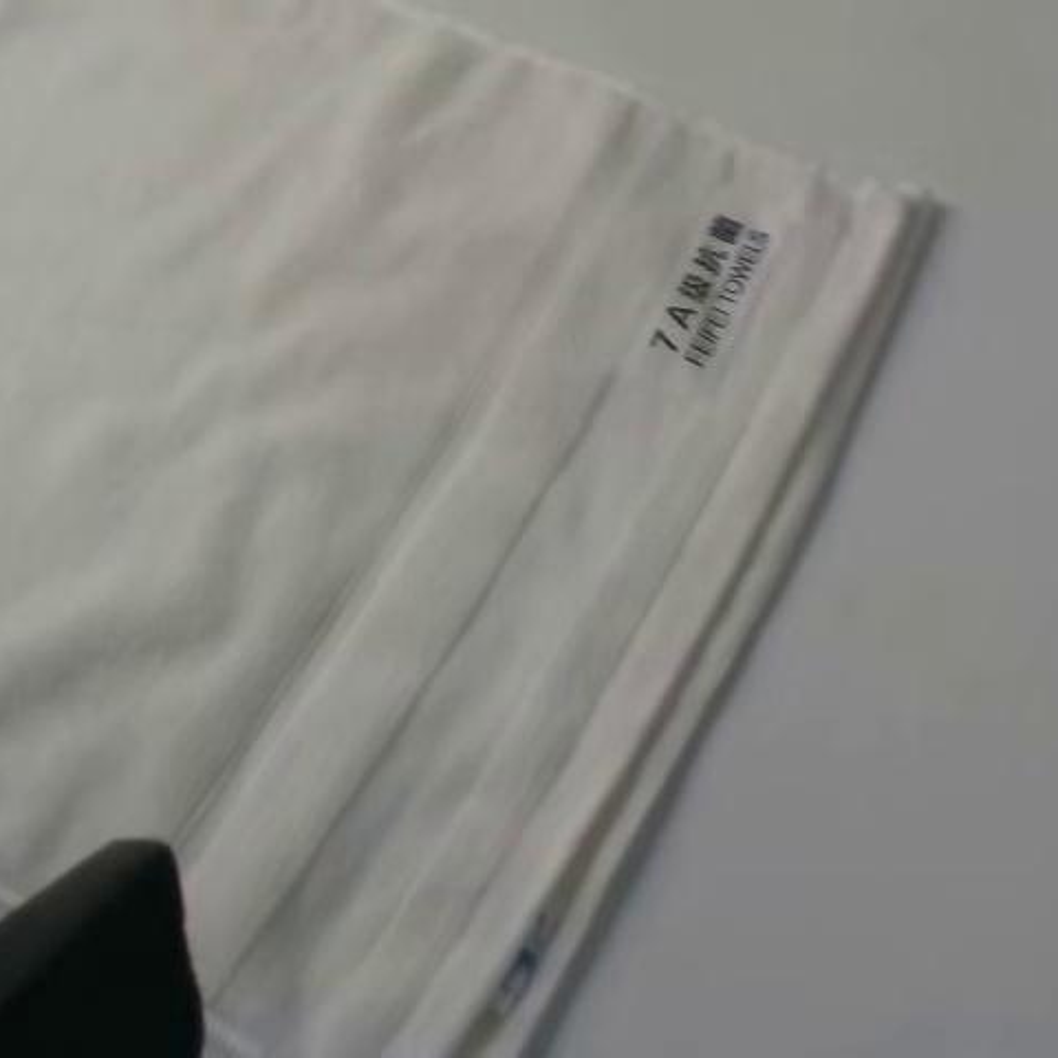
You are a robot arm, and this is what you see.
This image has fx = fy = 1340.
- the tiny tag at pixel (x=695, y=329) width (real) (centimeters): 3
